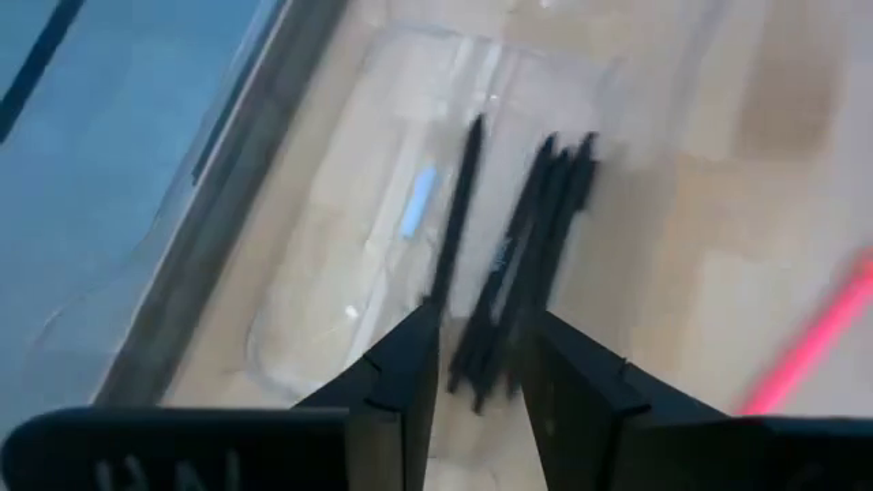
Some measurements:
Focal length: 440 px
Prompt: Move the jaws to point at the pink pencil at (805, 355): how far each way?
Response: Right: 0.169 m; down: 0.067 m

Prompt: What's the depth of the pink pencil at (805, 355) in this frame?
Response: 0.215 m

